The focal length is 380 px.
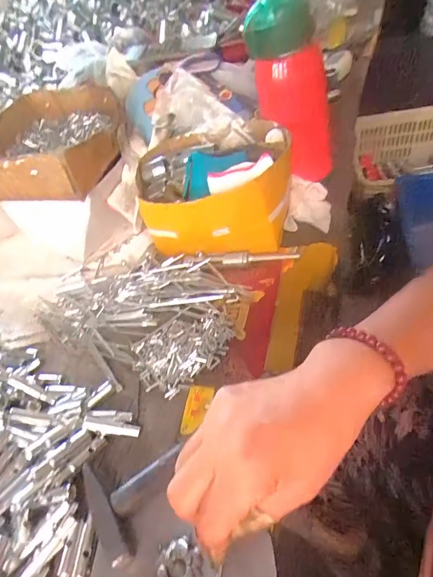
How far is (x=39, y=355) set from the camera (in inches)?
16.90

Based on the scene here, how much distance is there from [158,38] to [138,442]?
726 millimetres

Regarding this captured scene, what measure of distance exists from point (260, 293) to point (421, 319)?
16.1 cm

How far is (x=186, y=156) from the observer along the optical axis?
0.477 metres

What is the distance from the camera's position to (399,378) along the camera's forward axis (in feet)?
0.813

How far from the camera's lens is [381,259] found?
87.0 cm

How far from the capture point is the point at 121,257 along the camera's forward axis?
1.689ft

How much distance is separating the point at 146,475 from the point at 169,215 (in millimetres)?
257

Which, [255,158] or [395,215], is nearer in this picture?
[255,158]

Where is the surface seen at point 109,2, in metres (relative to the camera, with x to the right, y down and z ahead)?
(-0.206, -0.552, 0.763)

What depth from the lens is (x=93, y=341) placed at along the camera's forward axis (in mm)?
418

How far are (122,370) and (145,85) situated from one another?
0.437 m

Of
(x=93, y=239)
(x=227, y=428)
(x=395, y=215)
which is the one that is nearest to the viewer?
(x=227, y=428)

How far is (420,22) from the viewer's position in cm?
104.8

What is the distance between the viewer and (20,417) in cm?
33.5

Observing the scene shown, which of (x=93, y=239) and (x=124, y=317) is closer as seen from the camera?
(x=124, y=317)

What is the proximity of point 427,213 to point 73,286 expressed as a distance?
31.78 inches

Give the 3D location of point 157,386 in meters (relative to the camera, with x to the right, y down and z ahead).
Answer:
(-0.057, 0.094, 0.361)

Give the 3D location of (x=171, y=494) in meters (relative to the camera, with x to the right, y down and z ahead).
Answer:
(-0.027, 0.126, 0.227)

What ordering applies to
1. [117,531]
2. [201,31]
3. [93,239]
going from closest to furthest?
[117,531]
[93,239]
[201,31]

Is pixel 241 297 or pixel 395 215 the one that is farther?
pixel 395 215

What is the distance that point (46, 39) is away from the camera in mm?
755

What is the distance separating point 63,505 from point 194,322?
0.199 meters
